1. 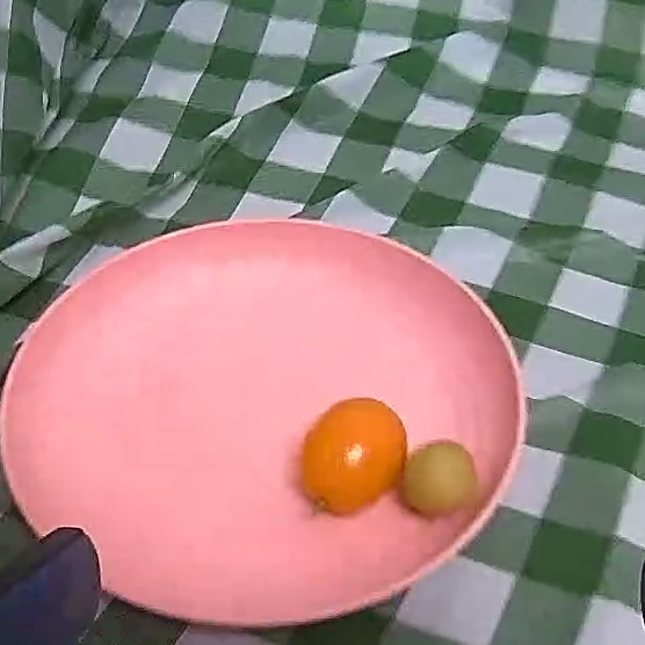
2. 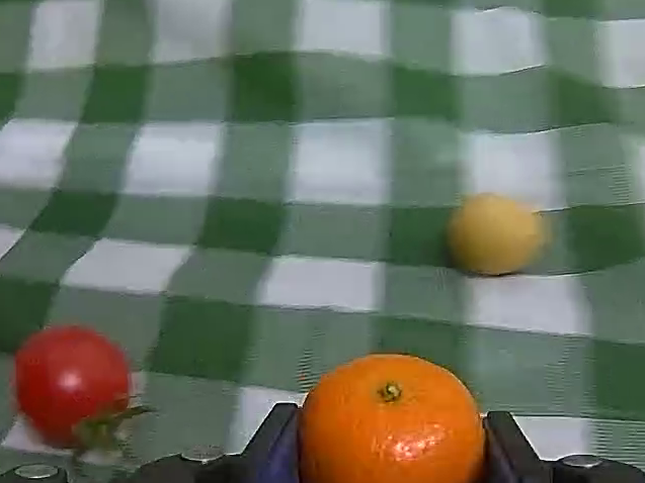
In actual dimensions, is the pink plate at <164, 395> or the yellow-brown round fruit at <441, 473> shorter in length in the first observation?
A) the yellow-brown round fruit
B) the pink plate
A
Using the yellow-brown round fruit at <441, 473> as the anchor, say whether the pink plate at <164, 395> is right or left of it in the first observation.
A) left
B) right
A
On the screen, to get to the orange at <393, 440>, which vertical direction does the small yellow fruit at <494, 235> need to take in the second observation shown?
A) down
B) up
A
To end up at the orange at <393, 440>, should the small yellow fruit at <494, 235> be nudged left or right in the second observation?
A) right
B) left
B
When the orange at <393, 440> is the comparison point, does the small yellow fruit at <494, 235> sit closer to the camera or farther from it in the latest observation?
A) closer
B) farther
B
